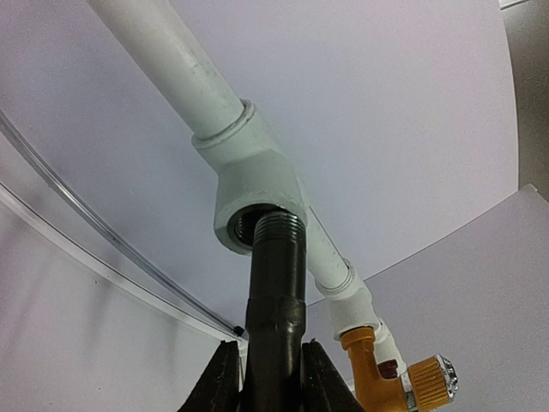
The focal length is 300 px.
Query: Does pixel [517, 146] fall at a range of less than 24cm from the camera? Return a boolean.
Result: false
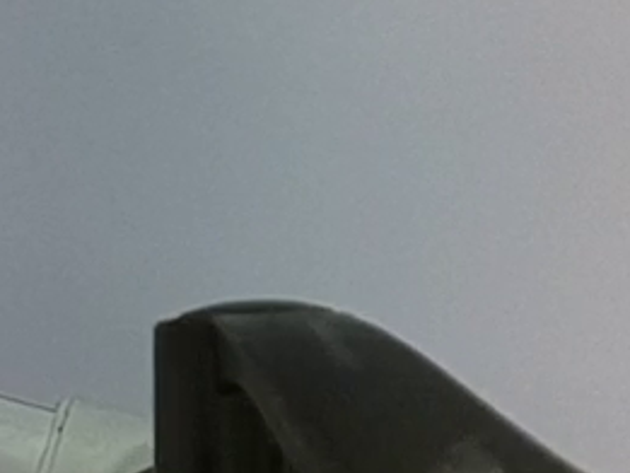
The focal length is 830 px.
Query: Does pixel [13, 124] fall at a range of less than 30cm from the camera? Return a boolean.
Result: false
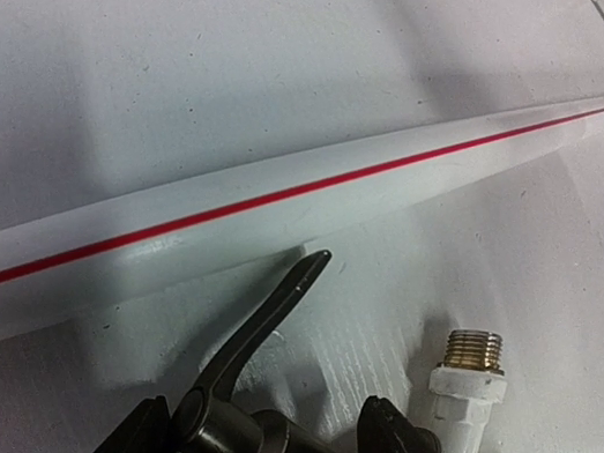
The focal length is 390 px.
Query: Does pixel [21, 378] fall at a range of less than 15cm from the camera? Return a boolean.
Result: true
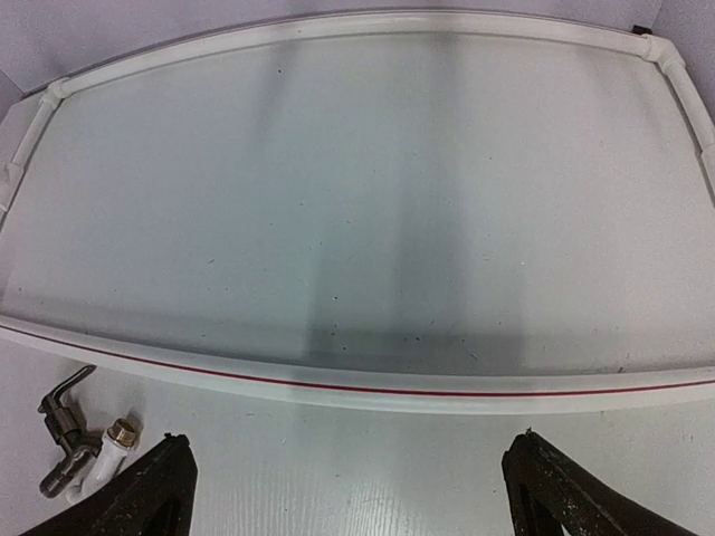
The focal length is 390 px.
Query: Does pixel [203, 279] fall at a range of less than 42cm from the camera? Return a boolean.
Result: true
